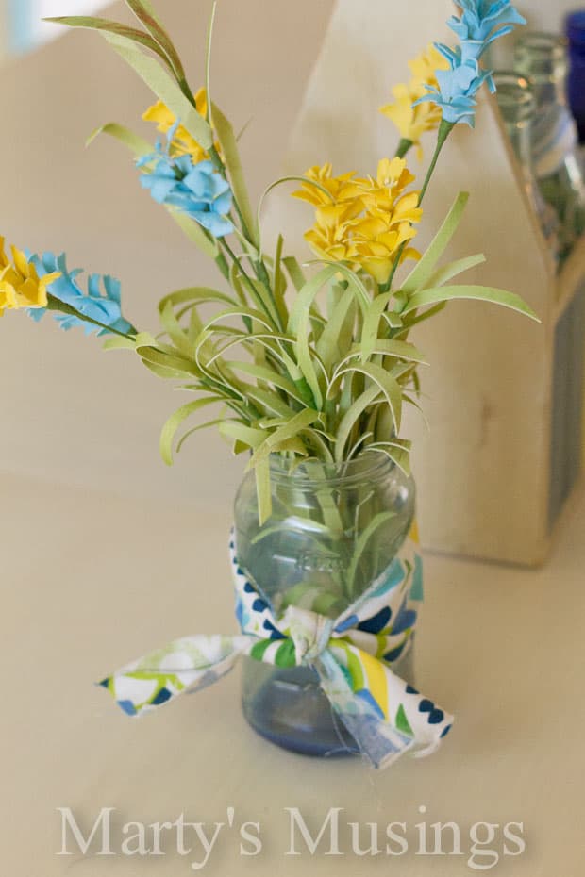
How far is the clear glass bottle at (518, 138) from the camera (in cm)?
81.2
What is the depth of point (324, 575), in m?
0.61
